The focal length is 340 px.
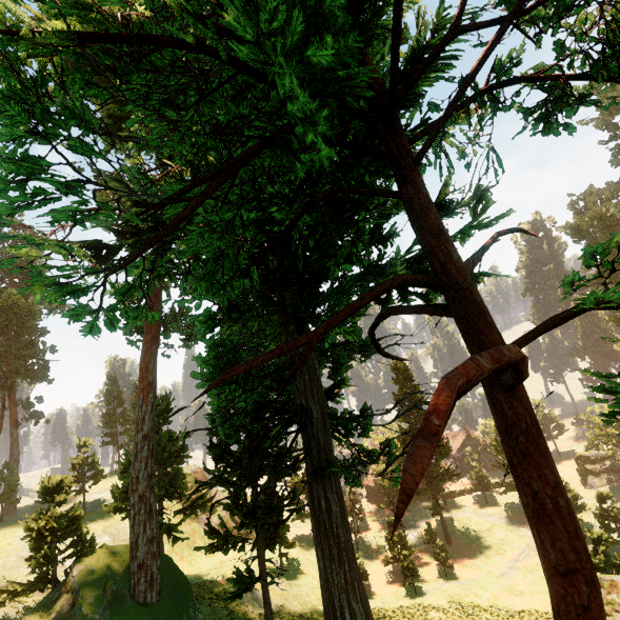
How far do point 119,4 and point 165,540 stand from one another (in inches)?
1958

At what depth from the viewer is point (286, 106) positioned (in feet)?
7.87

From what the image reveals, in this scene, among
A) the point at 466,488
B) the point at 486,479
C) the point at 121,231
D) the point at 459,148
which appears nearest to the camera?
the point at 459,148

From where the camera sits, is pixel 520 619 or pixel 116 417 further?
pixel 116 417

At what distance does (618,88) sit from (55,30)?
218 feet

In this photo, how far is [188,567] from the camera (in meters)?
36.8

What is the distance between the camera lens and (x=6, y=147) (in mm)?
2754

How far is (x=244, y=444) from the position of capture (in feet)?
82.0

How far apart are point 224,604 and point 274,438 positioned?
2381 cm

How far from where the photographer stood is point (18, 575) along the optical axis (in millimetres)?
28059

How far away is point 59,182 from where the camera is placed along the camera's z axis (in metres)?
2.16

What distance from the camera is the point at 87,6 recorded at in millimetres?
2080

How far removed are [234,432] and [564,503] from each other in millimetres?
18855

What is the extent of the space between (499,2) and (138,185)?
642cm

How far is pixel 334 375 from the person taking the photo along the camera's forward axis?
2038cm

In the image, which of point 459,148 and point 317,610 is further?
point 317,610

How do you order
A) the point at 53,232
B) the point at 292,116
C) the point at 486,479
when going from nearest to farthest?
the point at 292,116
the point at 53,232
the point at 486,479

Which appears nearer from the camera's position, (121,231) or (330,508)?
(330,508)

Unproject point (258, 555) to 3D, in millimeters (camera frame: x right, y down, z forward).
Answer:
(-3604, 17019, 22978)

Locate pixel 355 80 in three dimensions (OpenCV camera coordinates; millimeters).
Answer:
(314, -1610, 2403)

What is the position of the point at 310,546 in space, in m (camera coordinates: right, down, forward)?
(-0.05, 31.11, 43.68)

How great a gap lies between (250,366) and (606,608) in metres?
27.5

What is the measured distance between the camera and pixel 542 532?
138 inches
